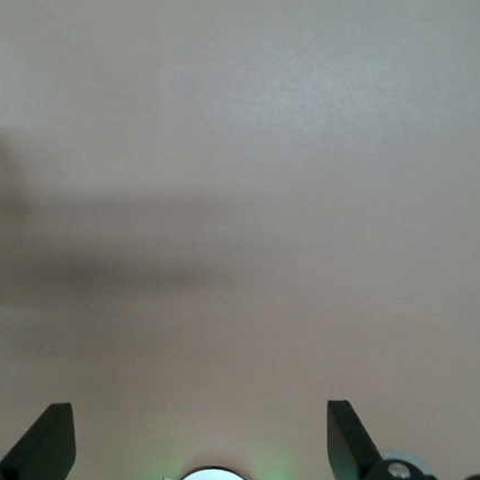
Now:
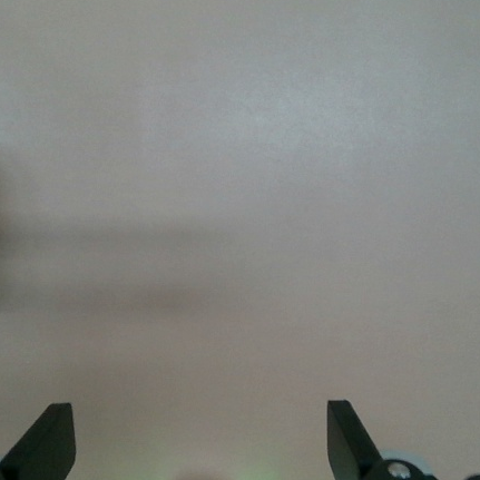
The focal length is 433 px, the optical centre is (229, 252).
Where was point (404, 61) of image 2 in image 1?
[440, 39]
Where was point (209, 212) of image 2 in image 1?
[230, 197]
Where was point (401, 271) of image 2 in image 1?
[427, 261]
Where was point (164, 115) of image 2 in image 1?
[184, 96]
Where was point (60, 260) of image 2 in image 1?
[79, 244]
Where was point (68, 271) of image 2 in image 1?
[86, 255]
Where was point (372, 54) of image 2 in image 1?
[406, 31]
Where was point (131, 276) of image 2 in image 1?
[150, 262]
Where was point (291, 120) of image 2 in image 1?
[317, 102]
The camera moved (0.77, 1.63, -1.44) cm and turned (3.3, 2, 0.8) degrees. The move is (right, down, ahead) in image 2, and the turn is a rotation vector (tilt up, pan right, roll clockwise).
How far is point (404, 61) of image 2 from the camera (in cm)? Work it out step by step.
Match in image 1: (440, 39)
Lens distortion: small
With the camera's turn undone = (440, 39) rotated by (-3.3, -2, -0.8) degrees = (414, 70)
Disparity in x = 414 - 404 = 10 px
Pixels from centre = 414 - 229 = 185 px
Depth = (focal length * move right - pixels from centre * move ahead) / disparity = (433 * 0.77 - 185 * (-1.44)) / 10 = (333.41 - (-266.4)) / 10 = 599.81 / 10 = 60.0 cm
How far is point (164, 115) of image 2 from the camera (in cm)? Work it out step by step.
Match in image 1: (184, 96)
Lens distortion: small
With the camera's turn undone = (184, 96) rotated by (-3.3, -2, -0.8) degrees = (168, 124)
Disparity in y = 124 - 115 = 9 px, too small to triangulate
Depth by eye: about 60.5 cm
